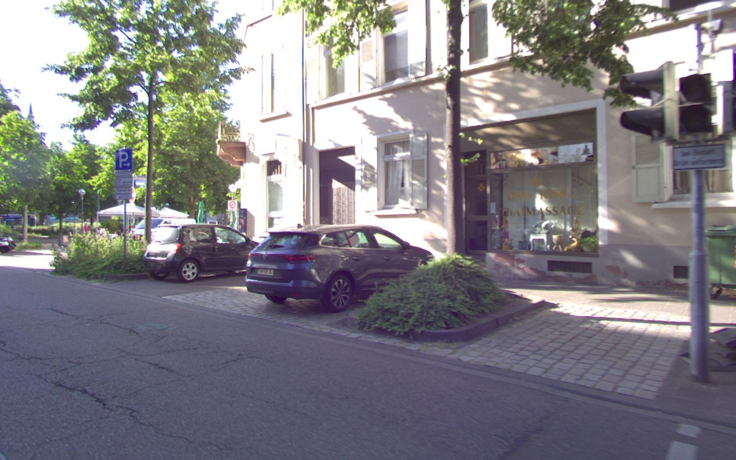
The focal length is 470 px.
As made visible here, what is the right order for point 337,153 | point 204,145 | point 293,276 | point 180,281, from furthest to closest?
point 204,145 > point 337,153 > point 180,281 > point 293,276

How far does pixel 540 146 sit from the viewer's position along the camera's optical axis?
1178 cm

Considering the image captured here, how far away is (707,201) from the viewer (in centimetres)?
988

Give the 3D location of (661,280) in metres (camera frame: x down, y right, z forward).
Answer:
(1.02, 6.19, 10.19)

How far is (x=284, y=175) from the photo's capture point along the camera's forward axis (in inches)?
691

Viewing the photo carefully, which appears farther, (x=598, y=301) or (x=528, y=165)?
(x=528, y=165)

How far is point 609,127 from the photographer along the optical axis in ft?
35.4

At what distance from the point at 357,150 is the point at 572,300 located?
27.2 ft

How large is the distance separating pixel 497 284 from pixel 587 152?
201 inches

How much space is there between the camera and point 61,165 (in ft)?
138

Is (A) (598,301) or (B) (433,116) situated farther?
(B) (433,116)

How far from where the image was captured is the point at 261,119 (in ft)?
60.2

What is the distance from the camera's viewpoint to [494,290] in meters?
7.44

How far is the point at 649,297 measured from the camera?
9.91 metres

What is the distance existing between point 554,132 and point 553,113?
0.45 m

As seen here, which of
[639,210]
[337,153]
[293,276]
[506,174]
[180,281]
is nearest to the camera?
[293,276]

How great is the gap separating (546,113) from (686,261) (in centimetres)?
439

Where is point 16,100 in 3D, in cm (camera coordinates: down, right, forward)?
(-901, -2529, 3220)

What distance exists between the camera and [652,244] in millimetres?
10298

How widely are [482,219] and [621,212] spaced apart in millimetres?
5257

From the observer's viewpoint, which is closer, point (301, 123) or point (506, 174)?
point (506, 174)

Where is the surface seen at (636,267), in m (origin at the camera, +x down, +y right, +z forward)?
(0.79, 5.84, 10.48)

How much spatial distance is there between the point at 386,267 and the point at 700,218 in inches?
258
